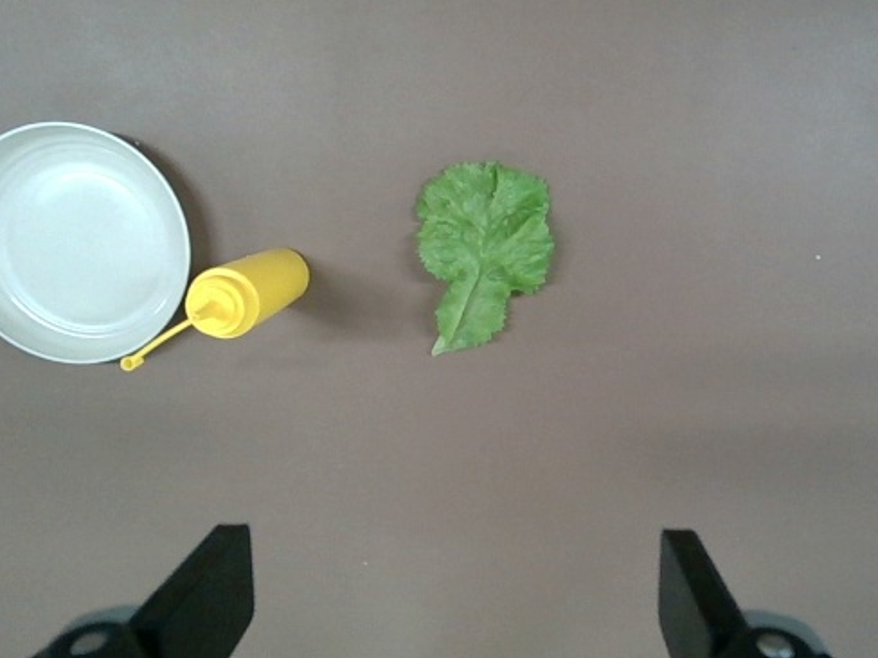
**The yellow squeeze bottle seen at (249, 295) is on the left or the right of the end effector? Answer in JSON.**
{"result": "left"}

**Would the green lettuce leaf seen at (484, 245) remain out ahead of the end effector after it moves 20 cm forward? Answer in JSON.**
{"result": true}

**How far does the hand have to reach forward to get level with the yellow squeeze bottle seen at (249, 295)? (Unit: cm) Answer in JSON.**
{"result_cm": 30.0}

